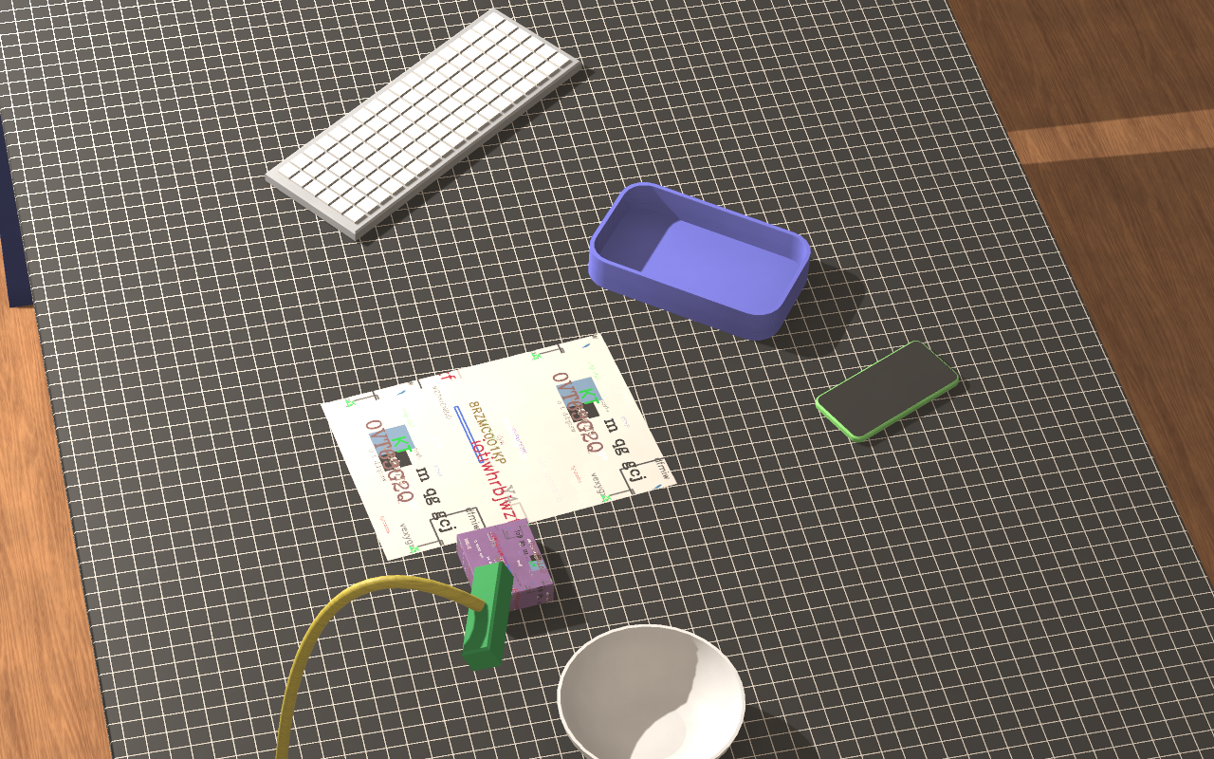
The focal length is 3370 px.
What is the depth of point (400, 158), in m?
3.55
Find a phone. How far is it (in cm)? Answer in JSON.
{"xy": [887, 391], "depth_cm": 337.3}
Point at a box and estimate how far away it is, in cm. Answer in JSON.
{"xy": [515, 554], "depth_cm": 318.9}
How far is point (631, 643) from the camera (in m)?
3.11
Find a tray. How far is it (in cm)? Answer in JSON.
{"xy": [699, 261], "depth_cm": 349.0}
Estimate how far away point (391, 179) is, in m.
3.53
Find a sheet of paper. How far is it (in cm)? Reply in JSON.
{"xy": [496, 445], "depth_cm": 331.4}
